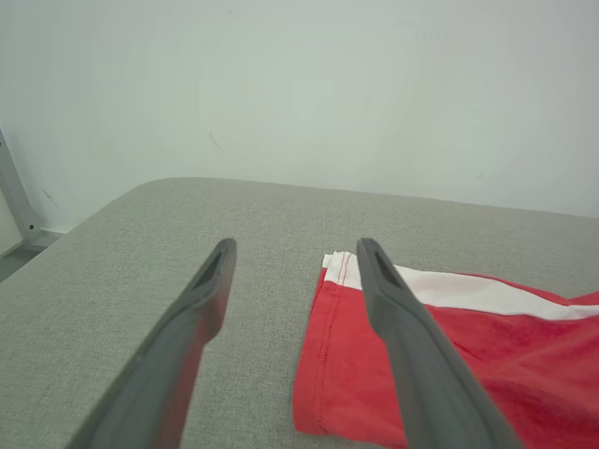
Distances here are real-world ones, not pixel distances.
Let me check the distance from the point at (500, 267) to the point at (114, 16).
732 mm.
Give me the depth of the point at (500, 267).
308 mm.
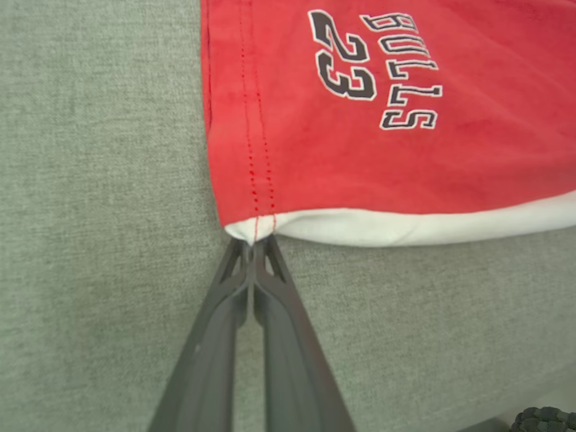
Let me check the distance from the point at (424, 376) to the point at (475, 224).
61 mm.
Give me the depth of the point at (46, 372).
76 mm.
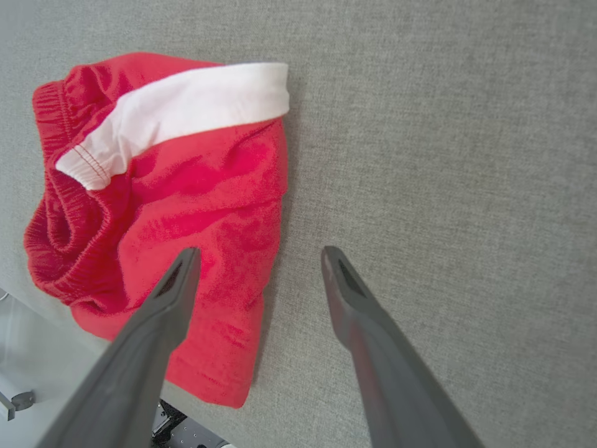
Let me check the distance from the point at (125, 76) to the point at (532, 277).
200 mm.
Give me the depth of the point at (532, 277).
119 mm.
